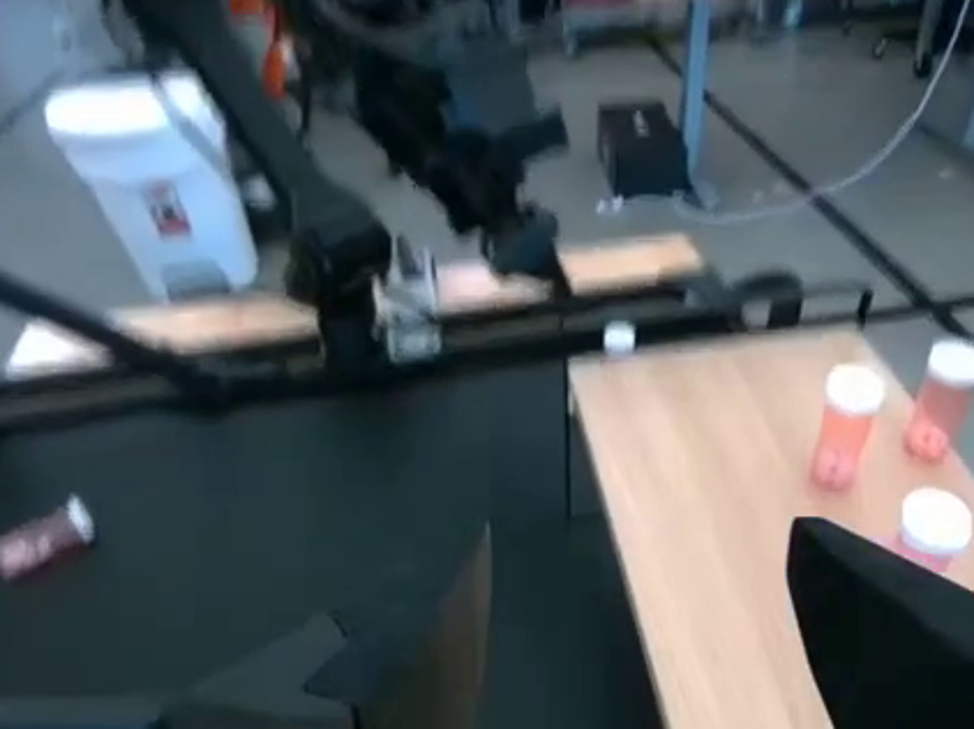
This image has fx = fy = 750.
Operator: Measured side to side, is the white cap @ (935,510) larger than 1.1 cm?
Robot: Yep
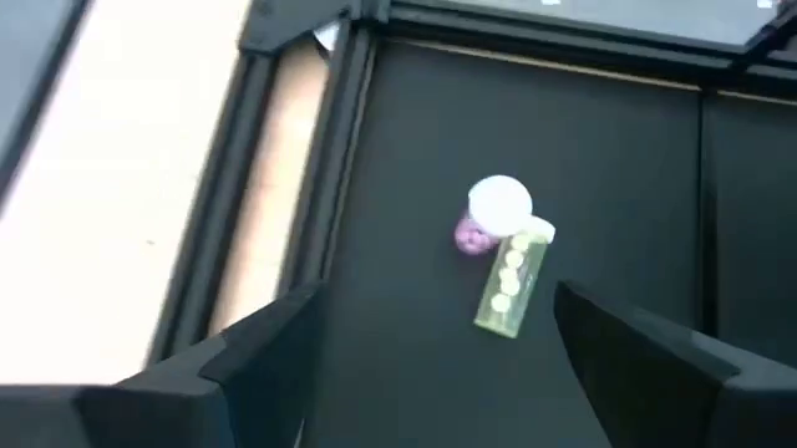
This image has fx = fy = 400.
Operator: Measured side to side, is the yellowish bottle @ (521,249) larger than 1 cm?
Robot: Yep
